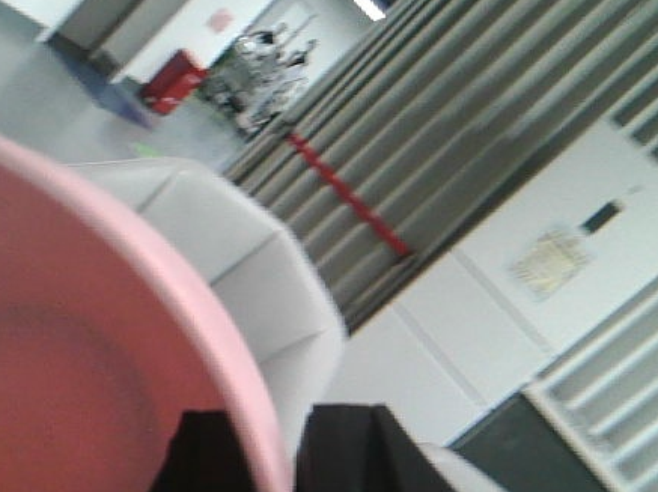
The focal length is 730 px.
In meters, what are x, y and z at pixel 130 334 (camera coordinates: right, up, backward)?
(-0.047, -0.021, -0.171)

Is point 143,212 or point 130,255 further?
point 143,212

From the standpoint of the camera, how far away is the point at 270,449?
113 millimetres

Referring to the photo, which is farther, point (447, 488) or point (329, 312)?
point (329, 312)

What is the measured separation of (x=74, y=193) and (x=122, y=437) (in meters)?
0.072

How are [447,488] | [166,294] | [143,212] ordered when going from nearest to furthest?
1. [447,488]
2. [166,294]
3. [143,212]

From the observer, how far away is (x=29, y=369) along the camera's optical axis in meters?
0.179

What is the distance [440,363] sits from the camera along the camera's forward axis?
11.580ft

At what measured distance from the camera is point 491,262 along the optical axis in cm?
356.0

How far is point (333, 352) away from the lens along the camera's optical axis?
1.024 metres

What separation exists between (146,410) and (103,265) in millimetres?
38

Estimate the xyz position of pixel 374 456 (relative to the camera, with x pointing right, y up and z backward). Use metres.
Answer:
(0.007, -0.032, -0.113)

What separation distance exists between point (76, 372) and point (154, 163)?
869mm

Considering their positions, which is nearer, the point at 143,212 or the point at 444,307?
the point at 143,212

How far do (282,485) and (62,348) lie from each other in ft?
0.305

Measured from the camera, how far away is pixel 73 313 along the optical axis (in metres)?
0.176

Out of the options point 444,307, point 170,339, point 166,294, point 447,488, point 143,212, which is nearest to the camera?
point 447,488

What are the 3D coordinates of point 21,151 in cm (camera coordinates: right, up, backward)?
(-5.8, 1.8, -13.7)

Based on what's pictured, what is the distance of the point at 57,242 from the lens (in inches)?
6.48

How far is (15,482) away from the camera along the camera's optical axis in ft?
0.586

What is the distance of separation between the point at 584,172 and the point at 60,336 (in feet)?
11.946

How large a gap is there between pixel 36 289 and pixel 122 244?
53 mm

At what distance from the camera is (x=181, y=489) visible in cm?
10.4
